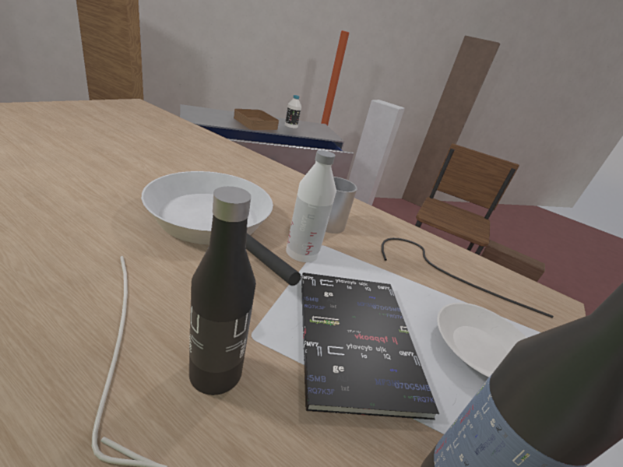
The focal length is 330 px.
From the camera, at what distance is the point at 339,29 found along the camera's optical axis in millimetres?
2400

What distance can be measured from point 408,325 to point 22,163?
2.700 feet

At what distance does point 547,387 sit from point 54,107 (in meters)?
1.306

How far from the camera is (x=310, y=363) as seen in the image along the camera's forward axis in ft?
1.339

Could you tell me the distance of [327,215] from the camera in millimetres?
565

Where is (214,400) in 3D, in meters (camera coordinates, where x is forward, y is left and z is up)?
(0.360, 0.105, -0.180)

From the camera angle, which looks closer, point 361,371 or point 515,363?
point 515,363

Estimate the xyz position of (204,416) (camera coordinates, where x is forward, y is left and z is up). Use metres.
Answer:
(0.343, 0.110, -0.189)

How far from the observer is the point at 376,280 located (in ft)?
1.971

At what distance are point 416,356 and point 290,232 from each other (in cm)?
28.4

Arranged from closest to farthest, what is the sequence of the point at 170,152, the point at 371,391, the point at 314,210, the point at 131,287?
the point at 371,391 < the point at 131,287 < the point at 314,210 < the point at 170,152

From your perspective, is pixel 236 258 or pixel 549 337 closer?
pixel 549 337

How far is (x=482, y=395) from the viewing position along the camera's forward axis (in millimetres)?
268

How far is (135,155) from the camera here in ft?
2.742

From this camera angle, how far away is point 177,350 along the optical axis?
1.314 ft

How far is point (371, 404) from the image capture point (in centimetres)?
37.9

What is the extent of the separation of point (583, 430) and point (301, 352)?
29.5 centimetres
